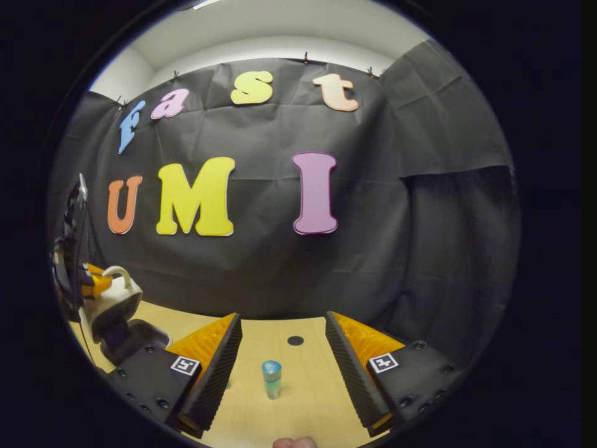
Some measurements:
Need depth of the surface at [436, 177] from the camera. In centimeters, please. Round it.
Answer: 69
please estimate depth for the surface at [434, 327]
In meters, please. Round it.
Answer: 0.61
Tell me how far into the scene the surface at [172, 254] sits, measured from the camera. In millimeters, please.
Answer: 639
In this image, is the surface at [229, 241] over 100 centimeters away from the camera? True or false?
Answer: False.
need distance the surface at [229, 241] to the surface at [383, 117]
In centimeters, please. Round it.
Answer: 99
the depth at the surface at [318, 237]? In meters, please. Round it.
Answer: 0.69
